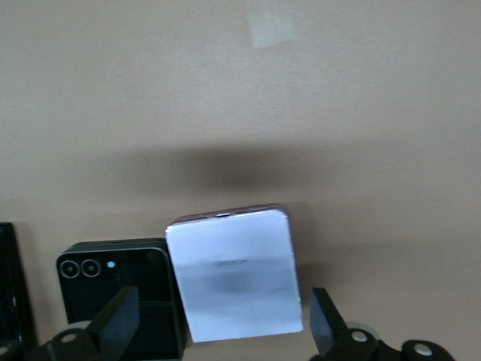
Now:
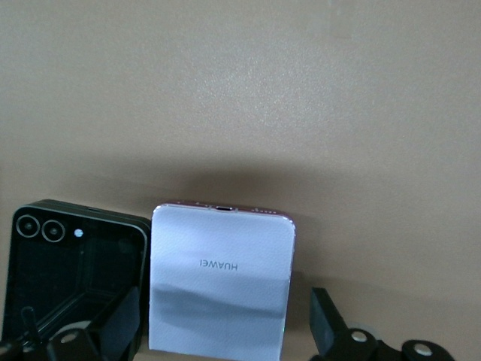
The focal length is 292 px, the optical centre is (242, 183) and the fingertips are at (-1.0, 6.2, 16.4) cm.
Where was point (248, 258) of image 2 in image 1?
[254, 250]
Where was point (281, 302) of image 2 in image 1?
[291, 281]
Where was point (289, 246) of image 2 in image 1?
[285, 233]
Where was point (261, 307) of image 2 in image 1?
[275, 288]
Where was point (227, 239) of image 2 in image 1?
[231, 240]
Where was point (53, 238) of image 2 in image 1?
[92, 273]
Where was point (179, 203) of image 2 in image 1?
[185, 220]
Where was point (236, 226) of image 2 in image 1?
[236, 228]
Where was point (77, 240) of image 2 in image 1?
[111, 270]
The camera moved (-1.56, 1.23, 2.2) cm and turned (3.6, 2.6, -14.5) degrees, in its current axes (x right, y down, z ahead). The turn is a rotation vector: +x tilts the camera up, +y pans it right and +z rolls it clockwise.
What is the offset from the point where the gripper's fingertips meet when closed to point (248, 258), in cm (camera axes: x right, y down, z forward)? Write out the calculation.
Match in image 1: (254, 250)
Lens distortion: small
With the camera's turn undone = (254, 250) rotated by (-3.6, -2.6, 14.5) degrees = (221, 269)
Parallax in x = 221 − 248 = -27 px
Pixels from centre = 221 − 242 = -21 px
Depth = (focal length × move right − pixels from centre × move ahead) ÷ parallax = (292 × (-1.56) − (-21) × 2.2) ÷ (-27) = (-455.52 − (-46.2)) ÷ (-27) = -409.32 ÷ (-27) = 15.2 cm
Right of the camera = (x − centre x) × depth ÷ focal length = (248 − 242) × 15.2 ÷ 292 = 0.3 cm
Down from the camera = (y − centre y) × depth ÷ focal length = (258 − 183) × 15.2 ÷ 292 = 3.9 cm
From the fingertips = (right, down, depth) − fingertips = (0.3, 3.9, 15.2) − (-1.0, 6.2, 16.4) = (1.3, -2.3, -1.2) cm
Would the fingertips close on that exact spot? no
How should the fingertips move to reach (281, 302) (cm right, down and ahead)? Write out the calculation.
Match in image 1: (291, 281)
Lens distortion: small
With the camera's turn undone = (291, 281) rotated by (-3.6, -2.6, 14.5) degrees = (250, 309)
Parallax in x = 250 − 281 = -31 px
Pixels from centre = 250 − 242 = 8 px
Depth = (focal length × move right − pixels from centre × move ahead) ÷ parallax = (292 × (-1.56) − 8 × 2.2) ÷ (-31) = (-455.52 − 17.6) ÷ (-31) = -473.12 ÷ (-31) = 15.3 cm
Right of the camera = (x − centre x) × depth ÷ focal length = (281 − 242) × 15.3 ÷ 292 = 2.0 cm
Down from the camera = (y − centre y) × depth ÷ focal length = (302 − 183) × 15.3 ÷ 292 = 6.2 cm
From the fingertips = (right, down, depth) − fingertips = (2.0, 6.2, 15.3) − (-1.0, 6.2, 16.4) = (3.0, 0.0, -1.1) cm
Would the fingertips close on that exact spot? maybe
